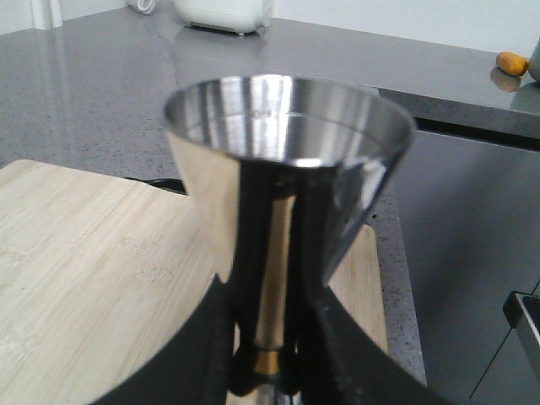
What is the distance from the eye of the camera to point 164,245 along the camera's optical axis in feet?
0.84

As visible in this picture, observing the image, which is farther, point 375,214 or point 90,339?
point 375,214

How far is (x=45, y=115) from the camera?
44.9 centimetres

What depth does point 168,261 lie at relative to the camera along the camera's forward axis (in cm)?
24.5

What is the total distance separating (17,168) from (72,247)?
0.365 ft

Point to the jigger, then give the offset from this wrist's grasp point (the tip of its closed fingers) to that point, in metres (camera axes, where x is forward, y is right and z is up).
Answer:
(287, 126), offset (0.000, 0.005, 0.049)

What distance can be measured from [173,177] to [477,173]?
1.933 feet

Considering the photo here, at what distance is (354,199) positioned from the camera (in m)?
0.07

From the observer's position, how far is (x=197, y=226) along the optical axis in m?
0.28

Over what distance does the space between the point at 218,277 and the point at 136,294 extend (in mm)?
147

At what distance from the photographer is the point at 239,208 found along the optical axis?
0.233ft

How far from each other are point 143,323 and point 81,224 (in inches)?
3.68

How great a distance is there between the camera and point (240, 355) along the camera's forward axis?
0.08m

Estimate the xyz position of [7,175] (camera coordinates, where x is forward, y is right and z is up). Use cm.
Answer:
(30.3, -19.0, 0.8)

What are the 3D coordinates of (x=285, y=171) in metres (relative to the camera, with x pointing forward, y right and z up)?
(0.064, 0.002, 0.002)

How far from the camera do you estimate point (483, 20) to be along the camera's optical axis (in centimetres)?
114.5

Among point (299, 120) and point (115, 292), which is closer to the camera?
point (299, 120)

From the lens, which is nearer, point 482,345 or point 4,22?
point 4,22
